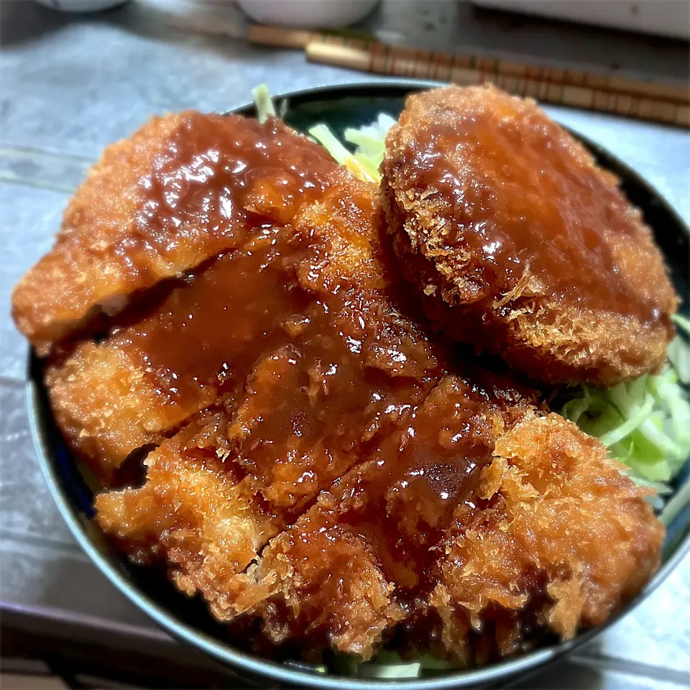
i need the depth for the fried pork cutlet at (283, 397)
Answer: It's roughly 24.8cm from the lens.
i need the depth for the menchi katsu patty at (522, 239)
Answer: It's roughly 24.4cm from the lens.
